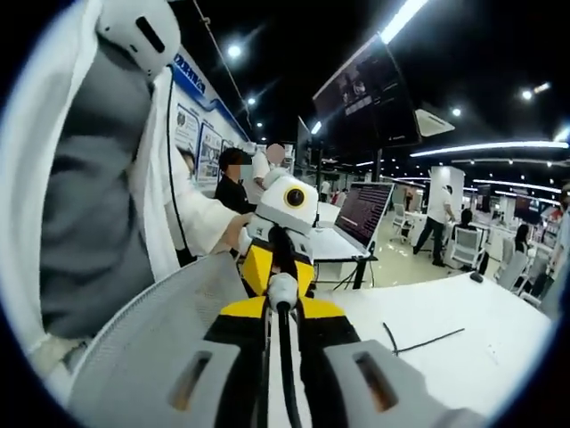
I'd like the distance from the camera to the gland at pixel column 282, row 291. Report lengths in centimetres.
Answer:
approximately 11.9 cm
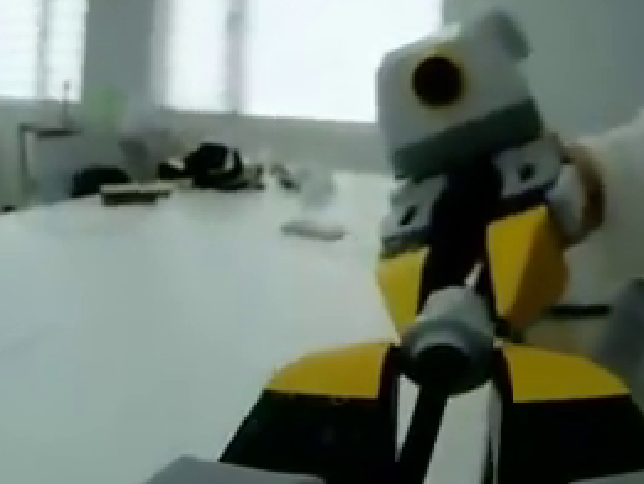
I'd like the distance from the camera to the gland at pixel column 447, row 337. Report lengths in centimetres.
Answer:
approximately 11.3 cm
